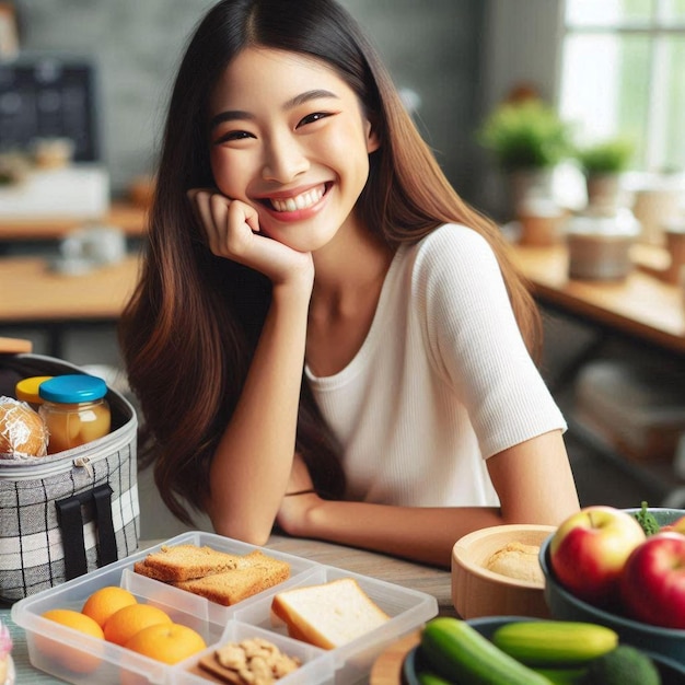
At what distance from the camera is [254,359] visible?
4.16ft

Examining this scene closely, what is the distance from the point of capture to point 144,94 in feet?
16.3

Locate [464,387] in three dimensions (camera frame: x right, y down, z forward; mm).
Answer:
(151, 56, 1223)

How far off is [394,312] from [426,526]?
1.12 ft

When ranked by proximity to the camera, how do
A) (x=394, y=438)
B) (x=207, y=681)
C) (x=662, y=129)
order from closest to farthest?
(x=207, y=681), (x=394, y=438), (x=662, y=129)

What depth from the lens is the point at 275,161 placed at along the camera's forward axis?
3.87ft

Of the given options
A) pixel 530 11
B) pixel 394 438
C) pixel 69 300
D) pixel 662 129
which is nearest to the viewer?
pixel 394 438

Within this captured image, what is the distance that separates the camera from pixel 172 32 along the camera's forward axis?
4883 mm

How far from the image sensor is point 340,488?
4.75 ft

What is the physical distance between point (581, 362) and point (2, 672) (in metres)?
2.98

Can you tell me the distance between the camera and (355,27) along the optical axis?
1263mm

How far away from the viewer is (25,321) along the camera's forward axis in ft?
8.85

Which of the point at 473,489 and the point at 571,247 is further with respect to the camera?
the point at 571,247

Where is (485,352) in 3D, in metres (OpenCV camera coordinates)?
(0.17, 0.01, 1.19)

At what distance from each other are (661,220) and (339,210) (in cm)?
224

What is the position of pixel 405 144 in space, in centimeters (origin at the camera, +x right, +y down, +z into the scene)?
(8, -26, 131)

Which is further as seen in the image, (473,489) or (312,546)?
(473,489)

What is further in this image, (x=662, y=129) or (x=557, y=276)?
(x=662, y=129)

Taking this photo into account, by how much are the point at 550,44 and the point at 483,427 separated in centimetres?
342

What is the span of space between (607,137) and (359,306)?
227 centimetres

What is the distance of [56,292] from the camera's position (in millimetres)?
2902

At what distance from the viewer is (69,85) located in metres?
4.73

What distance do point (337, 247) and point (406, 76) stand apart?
152 inches
